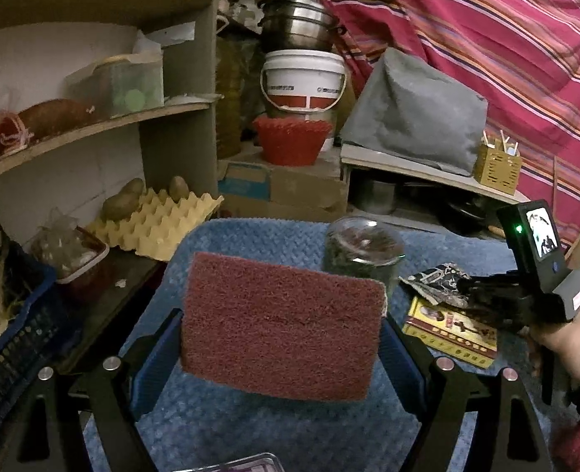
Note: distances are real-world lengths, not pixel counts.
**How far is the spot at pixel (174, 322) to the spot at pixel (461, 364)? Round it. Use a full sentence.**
The spot at pixel (174, 322) and the spot at pixel (461, 364) sit about 28 cm from each other.

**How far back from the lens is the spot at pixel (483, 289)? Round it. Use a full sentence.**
Seen from the camera, the spot at pixel (483, 289) lies at a depth of 22 cm.

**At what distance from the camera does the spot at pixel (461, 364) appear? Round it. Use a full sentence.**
The spot at pixel (461, 364) appears at a camera distance of 21 cm.

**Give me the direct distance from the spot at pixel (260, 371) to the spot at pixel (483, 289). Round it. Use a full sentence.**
The estimated distance from the spot at pixel (483, 289) to the spot at pixel (260, 371) is 25 cm.

